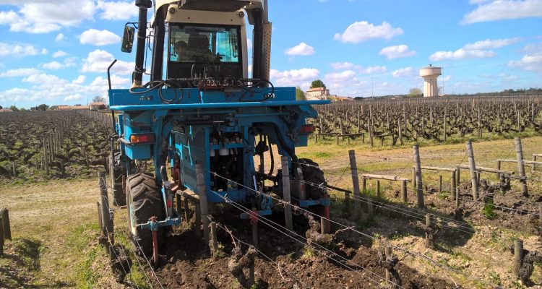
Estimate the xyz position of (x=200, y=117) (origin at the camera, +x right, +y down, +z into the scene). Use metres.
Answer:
(-0.93, -0.36, 5.74)

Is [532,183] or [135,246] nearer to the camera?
[135,246]

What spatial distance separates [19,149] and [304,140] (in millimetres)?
19024

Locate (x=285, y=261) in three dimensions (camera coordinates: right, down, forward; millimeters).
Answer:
(166, 1377, 5152)

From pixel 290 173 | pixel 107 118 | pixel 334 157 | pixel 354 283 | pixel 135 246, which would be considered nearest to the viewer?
pixel 354 283

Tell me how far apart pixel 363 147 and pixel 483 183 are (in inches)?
434

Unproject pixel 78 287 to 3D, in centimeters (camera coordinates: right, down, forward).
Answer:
(-234, 173, 530)

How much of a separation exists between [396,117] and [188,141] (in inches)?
1091

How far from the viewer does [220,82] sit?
653 cm

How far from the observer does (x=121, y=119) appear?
8016 millimetres

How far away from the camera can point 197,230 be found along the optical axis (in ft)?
19.4

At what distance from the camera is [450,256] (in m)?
5.46

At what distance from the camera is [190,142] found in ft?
21.3

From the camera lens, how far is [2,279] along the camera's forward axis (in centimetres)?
533

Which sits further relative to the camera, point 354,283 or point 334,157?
point 334,157

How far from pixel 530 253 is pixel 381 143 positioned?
49.1 ft

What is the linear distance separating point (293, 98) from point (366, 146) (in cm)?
1328

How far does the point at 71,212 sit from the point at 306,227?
5.33 meters

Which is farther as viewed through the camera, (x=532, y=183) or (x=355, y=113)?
(x=355, y=113)

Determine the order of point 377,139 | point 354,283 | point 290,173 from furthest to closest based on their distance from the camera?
1. point 377,139
2. point 290,173
3. point 354,283

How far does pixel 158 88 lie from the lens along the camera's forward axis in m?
6.30

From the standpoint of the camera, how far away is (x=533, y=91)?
69.4 m

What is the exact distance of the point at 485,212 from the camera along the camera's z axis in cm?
700
